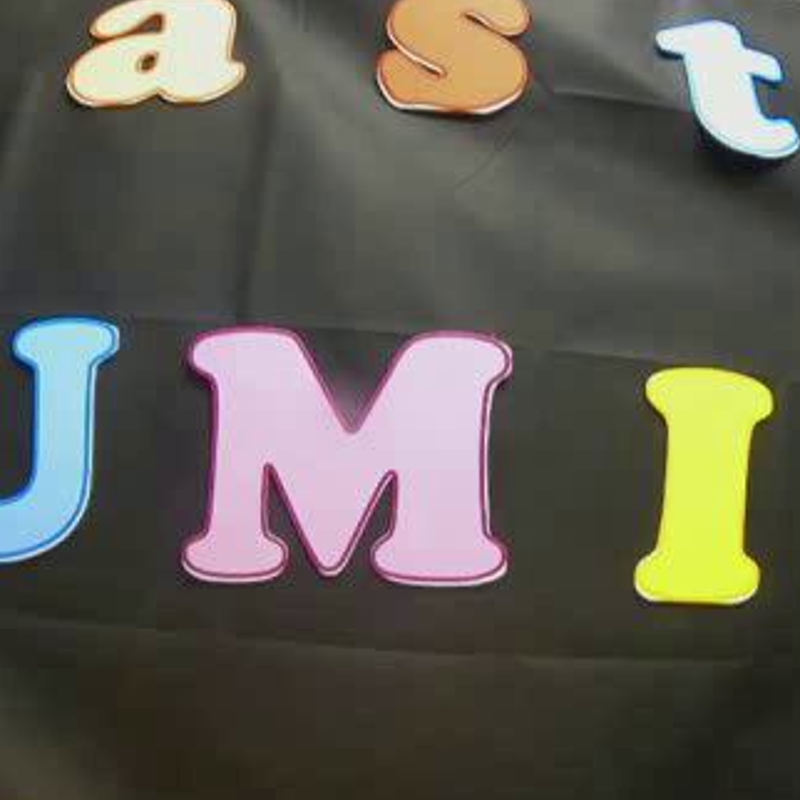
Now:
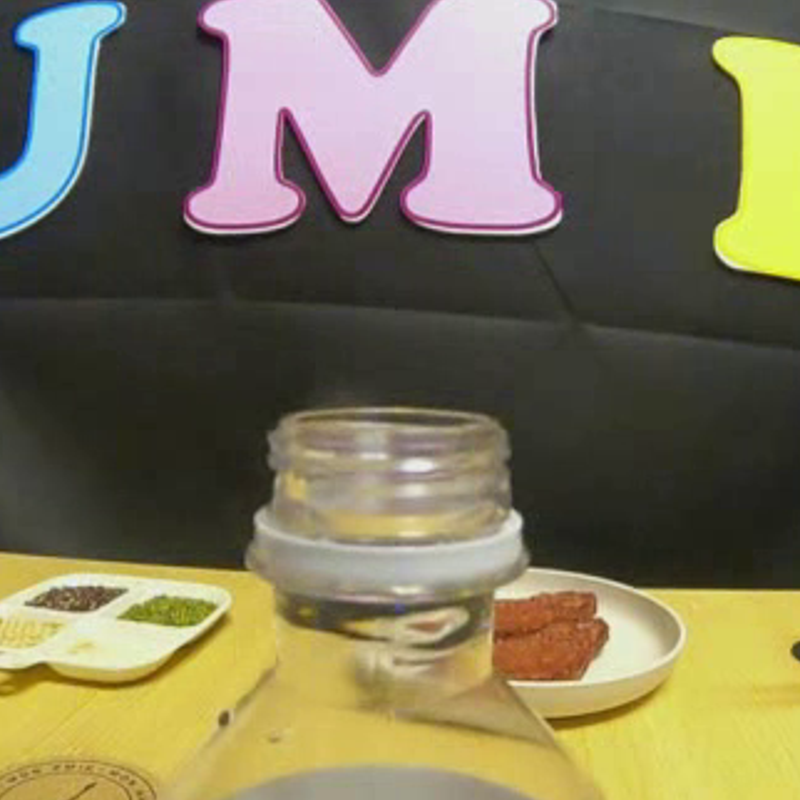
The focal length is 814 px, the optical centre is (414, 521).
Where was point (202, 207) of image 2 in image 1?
[198, 555]
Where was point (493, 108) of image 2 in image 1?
[451, 465]
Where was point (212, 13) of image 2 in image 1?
[200, 351]
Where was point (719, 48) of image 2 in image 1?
[652, 383]
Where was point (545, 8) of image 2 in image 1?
[501, 356]
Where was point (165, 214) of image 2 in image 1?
[164, 555]
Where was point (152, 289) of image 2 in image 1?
[155, 621]
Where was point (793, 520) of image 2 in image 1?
[692, 796]
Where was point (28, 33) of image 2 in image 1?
[25, 345]
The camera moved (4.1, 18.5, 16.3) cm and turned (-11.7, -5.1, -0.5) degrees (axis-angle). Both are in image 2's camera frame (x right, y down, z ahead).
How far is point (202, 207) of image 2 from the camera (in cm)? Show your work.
Match in image 1: (198, 555)
Lens distortion: too large to triangulate
Estimated depth ≈ 66.4 cm
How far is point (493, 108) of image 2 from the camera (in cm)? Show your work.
Match in image 1: (451, 465)
Lens distortion: too large to triangulate
Estimated depth ≈ 63.5 cm
